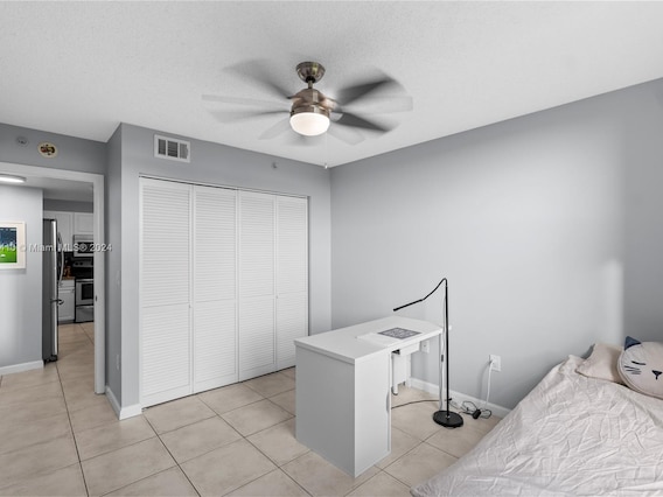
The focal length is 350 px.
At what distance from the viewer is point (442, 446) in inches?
103

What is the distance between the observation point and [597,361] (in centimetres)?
230

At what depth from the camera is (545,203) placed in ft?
9.01

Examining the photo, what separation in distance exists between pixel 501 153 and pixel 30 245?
214 inches

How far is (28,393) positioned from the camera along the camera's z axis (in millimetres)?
3618

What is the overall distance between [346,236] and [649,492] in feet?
11.6

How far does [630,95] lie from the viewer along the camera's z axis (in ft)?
7.70

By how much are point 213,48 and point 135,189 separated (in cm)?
171

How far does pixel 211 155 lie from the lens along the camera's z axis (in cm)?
359

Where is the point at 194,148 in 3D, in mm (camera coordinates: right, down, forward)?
(-1344, -981, 3471)

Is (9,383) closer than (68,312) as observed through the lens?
Yes

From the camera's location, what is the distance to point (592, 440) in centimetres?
164

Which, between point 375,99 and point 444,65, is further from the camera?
point 375,99

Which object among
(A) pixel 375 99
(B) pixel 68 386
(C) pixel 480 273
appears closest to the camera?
(A) pixel 375 99

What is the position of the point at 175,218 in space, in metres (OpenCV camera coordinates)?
(-1.50, -0.29, 3.42)

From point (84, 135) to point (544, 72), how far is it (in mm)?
3850

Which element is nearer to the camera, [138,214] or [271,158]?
[138,214]

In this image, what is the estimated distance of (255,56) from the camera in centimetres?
198

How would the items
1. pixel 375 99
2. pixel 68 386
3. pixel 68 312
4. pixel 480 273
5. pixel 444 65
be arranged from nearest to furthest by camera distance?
pixel 444 65
pixel 375 99
pixel 480 273
pixel 68 386
pixel 68 312

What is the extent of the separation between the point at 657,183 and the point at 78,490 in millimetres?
4132

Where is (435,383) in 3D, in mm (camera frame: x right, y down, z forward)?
(1044, 1343, 3486)

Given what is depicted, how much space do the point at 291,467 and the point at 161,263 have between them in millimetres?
2106

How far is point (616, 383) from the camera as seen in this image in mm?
2149
